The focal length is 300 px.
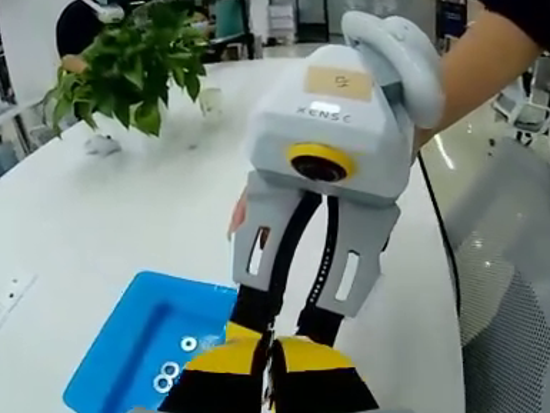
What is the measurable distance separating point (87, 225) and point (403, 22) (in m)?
0.527

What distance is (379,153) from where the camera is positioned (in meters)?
0.105

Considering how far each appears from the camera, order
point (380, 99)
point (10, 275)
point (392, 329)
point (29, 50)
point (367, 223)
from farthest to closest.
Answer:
1. point (29, 50)
2. point (10, 275)
3. point (392, 329)
4. point (367, 223)
5. point (380, 99)

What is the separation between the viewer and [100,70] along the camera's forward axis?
479mm

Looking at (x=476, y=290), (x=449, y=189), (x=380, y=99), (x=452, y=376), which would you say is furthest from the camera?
(x=449, y=189)

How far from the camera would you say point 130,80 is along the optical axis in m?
0.460

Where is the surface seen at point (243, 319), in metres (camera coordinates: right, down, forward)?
(-0.016, 0.060, 0.152)

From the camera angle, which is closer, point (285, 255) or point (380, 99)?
point (380, 99)

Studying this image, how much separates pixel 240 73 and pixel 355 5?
17.888ft

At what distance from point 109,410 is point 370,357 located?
25.7 cm

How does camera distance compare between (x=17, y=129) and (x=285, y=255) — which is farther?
(x=17, y=129)

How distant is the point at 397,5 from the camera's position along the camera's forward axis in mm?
4743

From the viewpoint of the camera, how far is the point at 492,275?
0.999 feet

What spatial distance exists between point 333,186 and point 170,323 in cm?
24.8

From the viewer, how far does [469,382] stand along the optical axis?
0.822 feet

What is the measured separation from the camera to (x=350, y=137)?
10.3 centimetres

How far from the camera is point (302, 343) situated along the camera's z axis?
10.7 cm

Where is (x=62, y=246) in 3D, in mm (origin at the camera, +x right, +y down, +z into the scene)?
(-353, 67, 408)

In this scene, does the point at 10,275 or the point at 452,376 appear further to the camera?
the point at 10,275

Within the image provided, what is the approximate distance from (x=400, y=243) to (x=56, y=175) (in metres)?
0.795

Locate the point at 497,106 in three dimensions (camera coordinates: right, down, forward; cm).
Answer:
(179.3, -79.3, 183.5)

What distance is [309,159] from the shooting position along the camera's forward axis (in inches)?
4.49

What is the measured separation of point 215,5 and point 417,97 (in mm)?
1793
